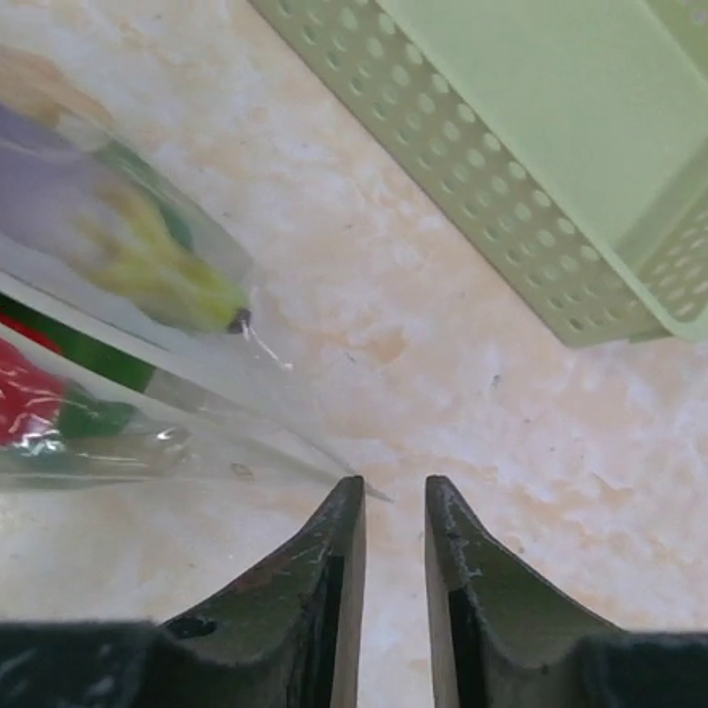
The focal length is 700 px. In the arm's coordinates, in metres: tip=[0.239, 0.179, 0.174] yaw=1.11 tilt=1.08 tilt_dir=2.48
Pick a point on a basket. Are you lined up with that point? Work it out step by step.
Basket: at (591, 121)
Where the gripper would land if it went straight down: (269, 498)
Error right in the picture ≈ 0.165 m
Error up in the picture ≈ 0.203 m
Picture right, in the arm's axes = (cos(yaw), sin(yaw)) = (cos(1.11), sin(1.11)) = (0.445, 0.896)
Picture up, in the arm's axes = (-sin(yaw), cos(yaw)) = (-0.896, 0.445)
Move = error right × picture right + error up × picture up = 0.165 × (0.445, 0.896) + 0.203 × (-0.896, 0.445) = (-0.108, 0.238) m
Target = tip + move = (0.239, 0.179) + (-0.108, 0.238) = (0.131, 0.417) m
Distance to move = √((-0.108)² + 0.238²) = 0.261 m
Lined up (within 0.02 m)? 0.261 ≥ 0.02, so no
